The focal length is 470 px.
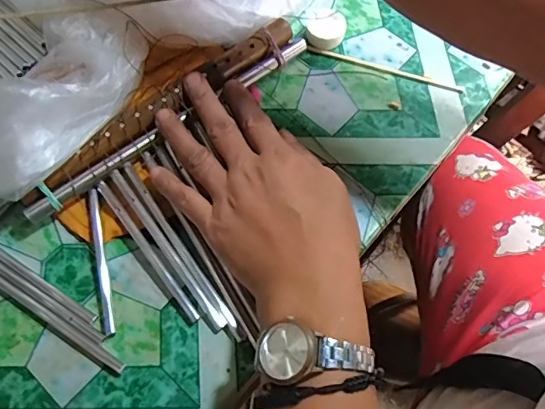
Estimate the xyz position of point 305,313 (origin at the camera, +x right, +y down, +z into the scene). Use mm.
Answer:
(17, 56, 241)

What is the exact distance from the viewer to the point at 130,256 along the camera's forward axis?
30.9cm

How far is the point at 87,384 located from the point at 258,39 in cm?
26.2

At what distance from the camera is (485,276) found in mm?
436

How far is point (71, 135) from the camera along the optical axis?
301 mm

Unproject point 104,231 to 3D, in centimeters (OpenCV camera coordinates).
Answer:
(-11.2, 1.8, 30.8)

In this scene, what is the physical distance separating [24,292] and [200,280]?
0.110 m

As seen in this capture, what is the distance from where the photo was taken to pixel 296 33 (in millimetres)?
379

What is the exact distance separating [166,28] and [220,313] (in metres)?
0.202

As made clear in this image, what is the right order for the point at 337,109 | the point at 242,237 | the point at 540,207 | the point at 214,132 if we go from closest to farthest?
1. the point at 242,237
2. the point at 214,132
3. the point at 337,109
4. the point at 540,207

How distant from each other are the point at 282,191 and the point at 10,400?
0.659 ft

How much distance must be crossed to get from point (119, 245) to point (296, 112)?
159mm

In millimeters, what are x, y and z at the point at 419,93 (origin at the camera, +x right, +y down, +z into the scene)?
(114, -86, 359)

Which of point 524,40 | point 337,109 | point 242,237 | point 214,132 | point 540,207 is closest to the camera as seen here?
point 524,40

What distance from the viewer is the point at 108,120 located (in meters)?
0.313

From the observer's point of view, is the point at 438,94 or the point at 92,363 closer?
the point at 92,363

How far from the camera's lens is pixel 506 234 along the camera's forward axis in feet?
1.478

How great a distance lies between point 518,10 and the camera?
0.217 meters

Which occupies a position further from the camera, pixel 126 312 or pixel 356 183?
pixel 356 183

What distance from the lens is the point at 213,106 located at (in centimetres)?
31.5

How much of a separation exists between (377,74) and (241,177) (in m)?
0.153

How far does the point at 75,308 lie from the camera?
0.952ft
